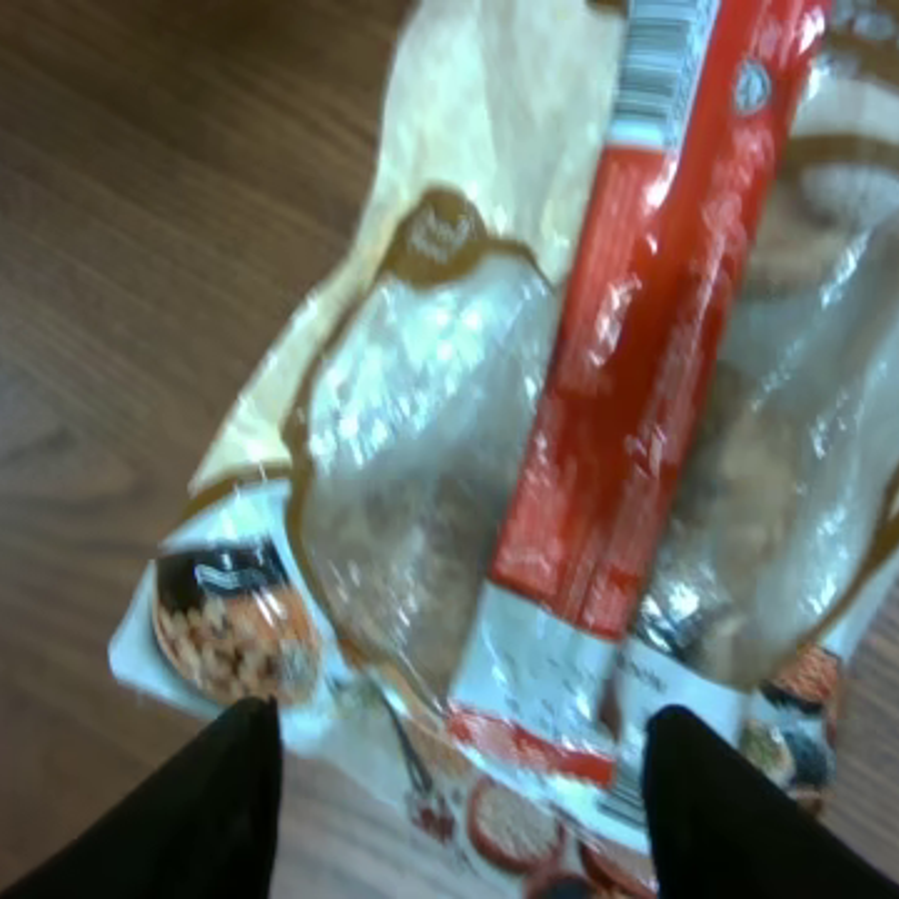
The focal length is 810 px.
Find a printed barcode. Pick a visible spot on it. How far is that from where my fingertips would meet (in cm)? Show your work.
Where the fingertips would meet: at (468, 744), depth ≈ 9.5 cm
Printed barcode: at (668, 78), depth ≈ 13.5 cm
Ahead = object depth − fingertip depth = 13.5 − 9.5 = 4.0 cm
Right of the fingertips ≈ 3.3 cm
Down from the fingertips ≈ -9.6 cm
Distance = √(ahead² + right² + down²) = √(4.0² + 3.3² + (-9.6)²) = 10.9 cm
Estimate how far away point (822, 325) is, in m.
0.140
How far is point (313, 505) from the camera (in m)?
0.172
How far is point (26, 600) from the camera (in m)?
0.233
